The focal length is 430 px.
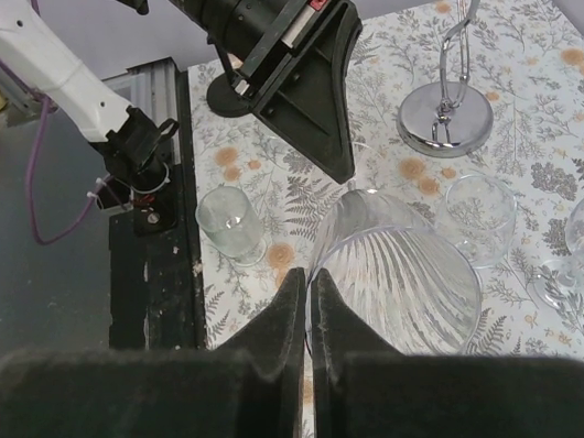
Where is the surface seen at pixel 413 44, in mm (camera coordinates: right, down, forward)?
(225, -322, 786)

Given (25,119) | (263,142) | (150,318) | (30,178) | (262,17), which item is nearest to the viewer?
(262,17)

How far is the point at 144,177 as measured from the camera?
0.677m

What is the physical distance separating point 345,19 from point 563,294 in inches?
17.21

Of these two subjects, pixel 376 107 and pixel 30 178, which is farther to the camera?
pixel 30 178

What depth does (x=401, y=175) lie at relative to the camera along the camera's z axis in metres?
0.646

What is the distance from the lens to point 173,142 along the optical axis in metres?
0.776

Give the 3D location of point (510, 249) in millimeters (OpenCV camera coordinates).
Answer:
(289, 40, 555)

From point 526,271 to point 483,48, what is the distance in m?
0.428

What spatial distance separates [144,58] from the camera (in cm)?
88.6

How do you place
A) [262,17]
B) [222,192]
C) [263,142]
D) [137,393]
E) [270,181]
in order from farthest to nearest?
[263,142] → [270,181] → [222,192] → [262,17] → [137,393]

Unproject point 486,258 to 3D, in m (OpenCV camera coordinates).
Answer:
(0.255, 0.051, 0.553)

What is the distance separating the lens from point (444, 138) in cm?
64.1

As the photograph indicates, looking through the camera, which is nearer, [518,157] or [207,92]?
[518,157]

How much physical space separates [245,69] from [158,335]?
16.66 inches

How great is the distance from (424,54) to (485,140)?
0.225 meters

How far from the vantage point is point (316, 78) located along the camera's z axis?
0.988 feet

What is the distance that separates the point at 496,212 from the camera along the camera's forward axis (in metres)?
0.578

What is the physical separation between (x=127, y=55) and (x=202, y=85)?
0.567ft

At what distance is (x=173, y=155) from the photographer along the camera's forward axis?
2.489 feet

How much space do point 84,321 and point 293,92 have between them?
1.623 ft

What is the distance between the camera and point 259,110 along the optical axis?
0.995 ft

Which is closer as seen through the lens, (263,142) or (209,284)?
(209,284)
